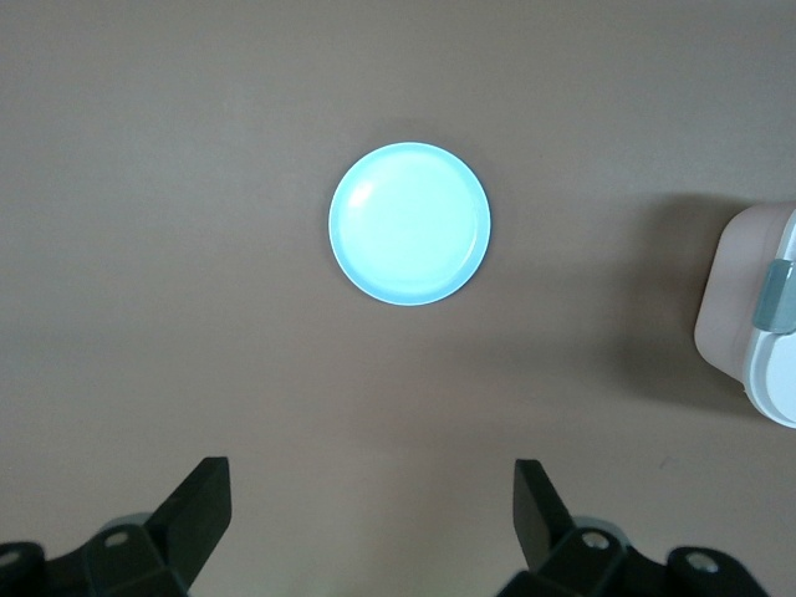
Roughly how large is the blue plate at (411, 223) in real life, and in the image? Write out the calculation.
Actual size: about 18.6 cm
Edge pixels: (352, 281), (466, 167)
Apparent size = sqrt((466 - 352)^2 + (281 - 167)^2) = 161 px
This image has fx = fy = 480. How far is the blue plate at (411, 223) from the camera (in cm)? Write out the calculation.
Distance from the camera = focal length * actual size / apparent size = 480 * 18.6 / 161 = 55.5 cm
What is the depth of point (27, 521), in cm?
65.3
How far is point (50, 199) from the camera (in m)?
0.577
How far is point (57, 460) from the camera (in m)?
0.637
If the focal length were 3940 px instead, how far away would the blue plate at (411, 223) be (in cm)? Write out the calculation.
Distance from the camera = focal length * actual size / apparent size = 3940 * 18.6 / 161 = 455.2 cm
